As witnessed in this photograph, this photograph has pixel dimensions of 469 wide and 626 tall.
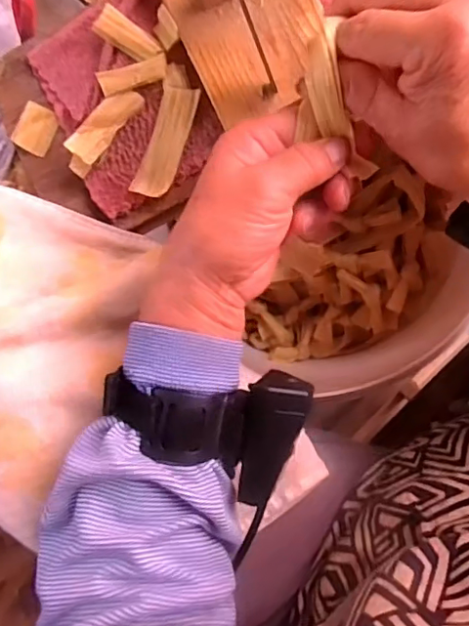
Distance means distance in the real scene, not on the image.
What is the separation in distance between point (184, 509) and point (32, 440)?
9.5 cm

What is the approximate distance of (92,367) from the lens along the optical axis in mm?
332

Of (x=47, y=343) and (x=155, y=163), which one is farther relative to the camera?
(x=155, y=163)

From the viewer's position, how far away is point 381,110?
0.864ft

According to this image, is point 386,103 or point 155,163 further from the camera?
point 155,163

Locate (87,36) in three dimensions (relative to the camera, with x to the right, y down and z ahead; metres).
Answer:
(-0.103, -0.194, 0.392)

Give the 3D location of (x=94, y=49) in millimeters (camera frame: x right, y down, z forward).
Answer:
(-98, -185, 393)

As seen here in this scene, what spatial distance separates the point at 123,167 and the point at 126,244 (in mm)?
53

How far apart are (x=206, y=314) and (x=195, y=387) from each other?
0.037m

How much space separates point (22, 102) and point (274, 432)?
29.2 centimetres

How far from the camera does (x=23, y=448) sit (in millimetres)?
314

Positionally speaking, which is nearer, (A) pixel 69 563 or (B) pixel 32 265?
(A) pixel 69 563

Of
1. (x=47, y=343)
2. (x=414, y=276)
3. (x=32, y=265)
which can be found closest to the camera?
(x=47, y=343)

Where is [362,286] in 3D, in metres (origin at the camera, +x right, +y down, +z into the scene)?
(0.116, -0.024, 0.506)

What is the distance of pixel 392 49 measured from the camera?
245mm

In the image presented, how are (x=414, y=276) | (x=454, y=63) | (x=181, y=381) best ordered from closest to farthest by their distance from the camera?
(x=454, y=63), (x=181, y=381), (x=414, y=276)

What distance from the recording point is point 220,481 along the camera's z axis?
0.303 m

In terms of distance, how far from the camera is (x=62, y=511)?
0.304 metres

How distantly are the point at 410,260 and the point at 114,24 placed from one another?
30.4 centimetres

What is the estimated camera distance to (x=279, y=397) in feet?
0.973

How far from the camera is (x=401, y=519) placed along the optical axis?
12.82 inches

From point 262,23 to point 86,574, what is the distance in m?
0.335

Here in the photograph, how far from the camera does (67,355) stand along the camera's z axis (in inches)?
12.73
